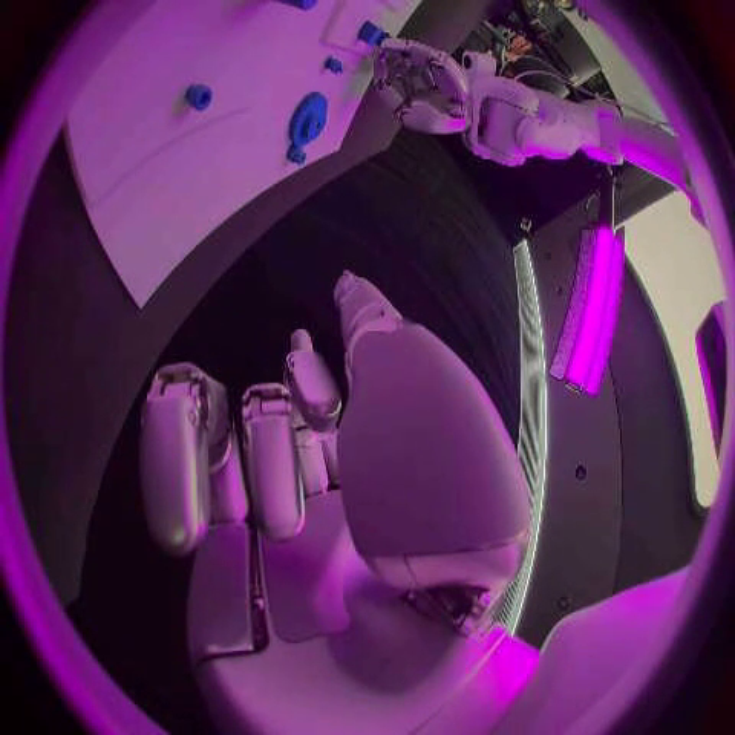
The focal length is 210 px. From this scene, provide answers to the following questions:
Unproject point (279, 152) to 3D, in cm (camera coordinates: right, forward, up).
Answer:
(-10.3, 19.3, 21.5)

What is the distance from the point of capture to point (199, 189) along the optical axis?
0.415 ft

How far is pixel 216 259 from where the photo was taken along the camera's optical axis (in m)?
0.233

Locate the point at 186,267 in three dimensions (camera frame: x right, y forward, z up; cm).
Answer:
(-20.4, 17.8, 9.3)

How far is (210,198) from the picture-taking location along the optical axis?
0.147 metres

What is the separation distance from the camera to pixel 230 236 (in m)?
0.235

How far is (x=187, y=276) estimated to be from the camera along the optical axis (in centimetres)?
19.0

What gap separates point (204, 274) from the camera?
224 millimetres

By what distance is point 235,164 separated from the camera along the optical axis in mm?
146

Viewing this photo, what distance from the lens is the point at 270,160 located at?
190 mm

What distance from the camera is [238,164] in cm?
15.0
